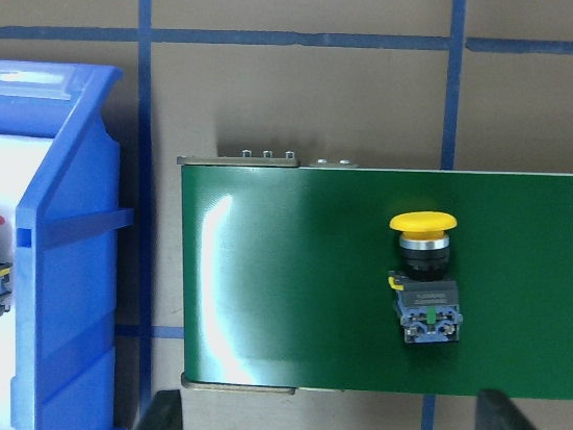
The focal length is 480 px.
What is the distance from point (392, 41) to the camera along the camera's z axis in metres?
0.36

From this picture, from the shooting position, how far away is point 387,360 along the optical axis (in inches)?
12.56

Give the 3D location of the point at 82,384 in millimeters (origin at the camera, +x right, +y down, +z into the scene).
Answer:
(-140, 117, 331)

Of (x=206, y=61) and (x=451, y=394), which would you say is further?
(x=206, y=61)

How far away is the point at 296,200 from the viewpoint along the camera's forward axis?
0.31m

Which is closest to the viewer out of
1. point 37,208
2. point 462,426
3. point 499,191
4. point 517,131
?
point 37,208

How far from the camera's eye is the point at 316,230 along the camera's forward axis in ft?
1.03

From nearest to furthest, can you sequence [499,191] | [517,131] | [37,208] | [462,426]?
[37,208] → [499,191] → [517,131] → [462,426]

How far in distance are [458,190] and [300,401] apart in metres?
0.22

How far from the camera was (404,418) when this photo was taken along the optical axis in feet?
1.29

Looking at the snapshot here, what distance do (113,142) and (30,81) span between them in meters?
0.07

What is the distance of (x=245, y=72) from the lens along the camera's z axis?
1.212 feet

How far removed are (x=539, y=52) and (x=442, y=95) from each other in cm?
7.7

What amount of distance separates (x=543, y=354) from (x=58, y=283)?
0.31 m

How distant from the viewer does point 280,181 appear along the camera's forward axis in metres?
0.31

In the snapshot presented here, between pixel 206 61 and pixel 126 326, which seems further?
pixel 126 326

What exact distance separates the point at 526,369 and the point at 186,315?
0.23 m

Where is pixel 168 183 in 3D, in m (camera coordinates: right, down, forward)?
(-0.093, -0.025, 0.383)

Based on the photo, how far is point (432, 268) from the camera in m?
0.30

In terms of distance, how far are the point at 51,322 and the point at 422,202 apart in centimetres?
23.9

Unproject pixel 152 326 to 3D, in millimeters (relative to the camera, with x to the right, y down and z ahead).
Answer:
(-110, 92, 397)

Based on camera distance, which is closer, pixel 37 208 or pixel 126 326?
pixel 37 208

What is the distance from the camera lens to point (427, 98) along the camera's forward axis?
1.190 ft
